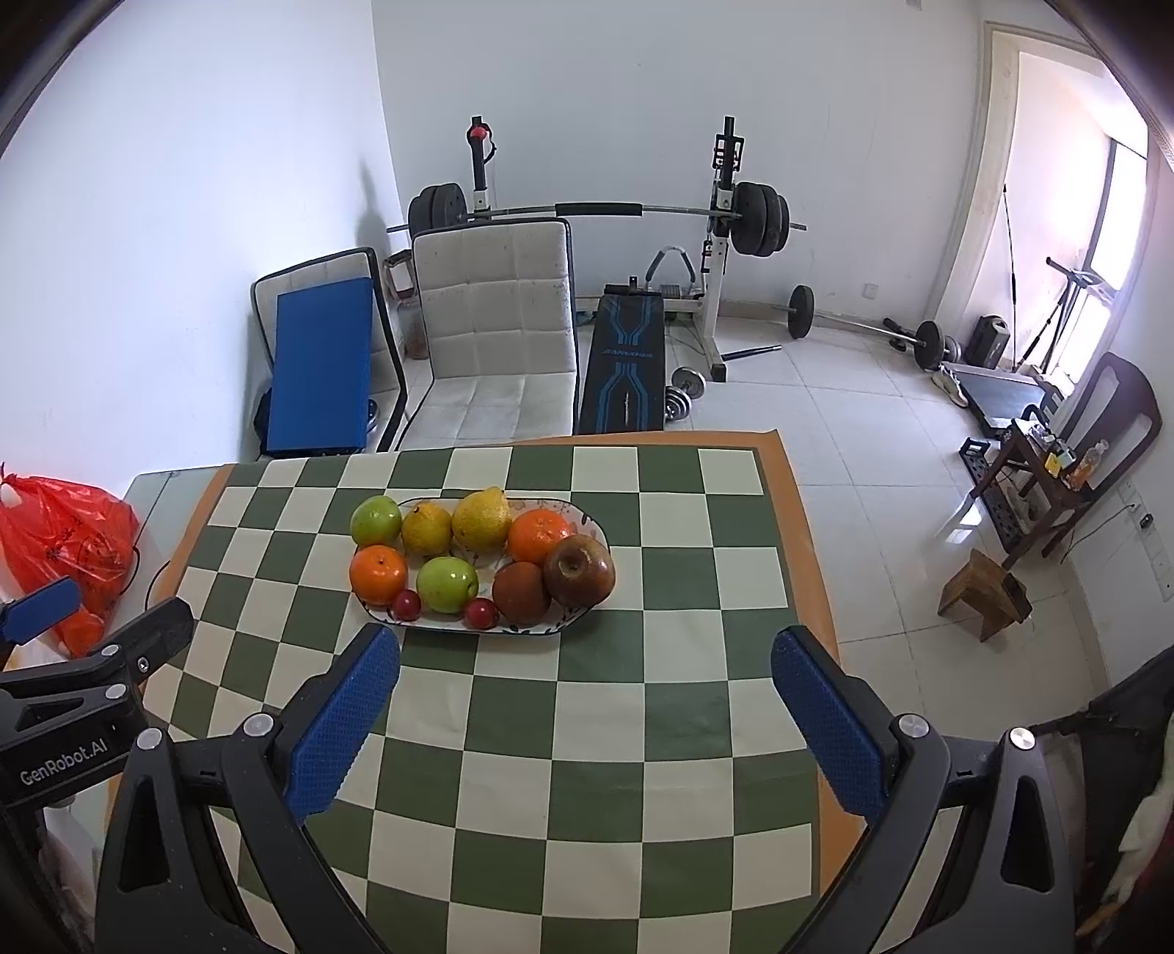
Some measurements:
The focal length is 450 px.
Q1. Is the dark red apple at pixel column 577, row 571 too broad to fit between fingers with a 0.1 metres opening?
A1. no

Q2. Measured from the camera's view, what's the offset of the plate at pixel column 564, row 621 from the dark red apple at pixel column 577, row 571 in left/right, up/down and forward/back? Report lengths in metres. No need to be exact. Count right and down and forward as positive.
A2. -0.01, 0.05, 0.03

